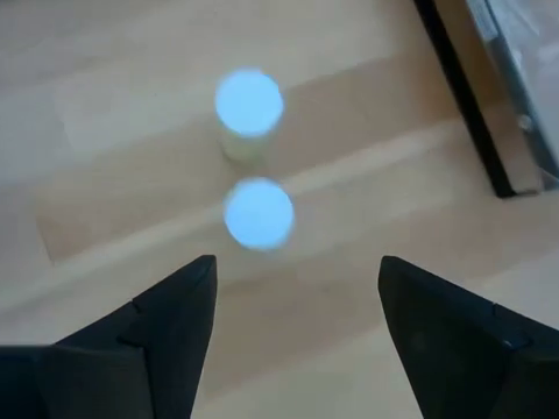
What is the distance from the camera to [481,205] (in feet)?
0.730

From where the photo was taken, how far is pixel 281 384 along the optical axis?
19.7 centimetres

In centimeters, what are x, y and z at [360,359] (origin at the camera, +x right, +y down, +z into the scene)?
(4.3, 8.1, 20.5)

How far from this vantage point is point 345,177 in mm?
213

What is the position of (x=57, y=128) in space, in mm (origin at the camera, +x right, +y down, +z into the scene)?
(-118, -43, 194)

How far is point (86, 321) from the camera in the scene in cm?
18.7

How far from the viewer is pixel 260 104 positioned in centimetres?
14.6

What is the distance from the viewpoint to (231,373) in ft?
0.638

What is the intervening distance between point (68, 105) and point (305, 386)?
0.196m

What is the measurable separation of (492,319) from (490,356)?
0.010 meters

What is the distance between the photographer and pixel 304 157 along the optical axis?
211mm

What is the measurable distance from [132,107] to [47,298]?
109 mm

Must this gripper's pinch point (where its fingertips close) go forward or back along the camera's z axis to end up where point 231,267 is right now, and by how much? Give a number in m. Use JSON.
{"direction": "forward", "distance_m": 0.090}

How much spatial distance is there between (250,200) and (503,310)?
9.0cm

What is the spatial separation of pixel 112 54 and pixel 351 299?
18.7 cm

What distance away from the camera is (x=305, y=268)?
20.5 cm

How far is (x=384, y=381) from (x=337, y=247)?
7.7 centimetres

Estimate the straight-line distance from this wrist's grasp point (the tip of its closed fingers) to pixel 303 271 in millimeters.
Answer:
96

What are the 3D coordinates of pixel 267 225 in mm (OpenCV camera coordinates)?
(-5, 6, 143)

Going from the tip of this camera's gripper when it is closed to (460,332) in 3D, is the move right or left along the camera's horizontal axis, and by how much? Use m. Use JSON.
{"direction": "right", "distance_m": 0.028}

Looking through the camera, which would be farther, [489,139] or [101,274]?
[489,139]

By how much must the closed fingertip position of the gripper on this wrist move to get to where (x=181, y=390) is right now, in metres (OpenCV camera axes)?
(-0.026, 0.019, -0.031)

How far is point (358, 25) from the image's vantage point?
0.222 metres

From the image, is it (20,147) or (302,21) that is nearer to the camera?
(20,147)
